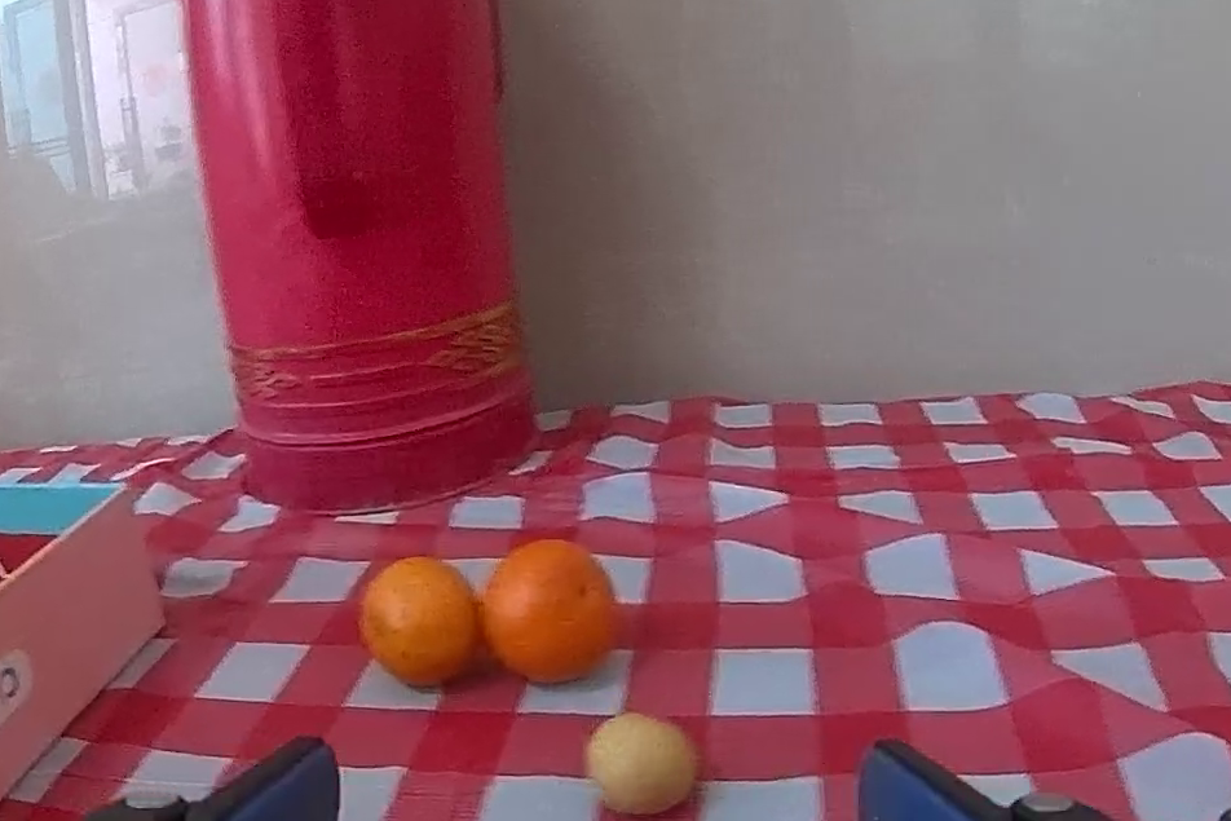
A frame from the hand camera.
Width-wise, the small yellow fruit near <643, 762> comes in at 26 millimeters.
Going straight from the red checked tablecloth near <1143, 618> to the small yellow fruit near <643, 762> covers 161 millimeters.
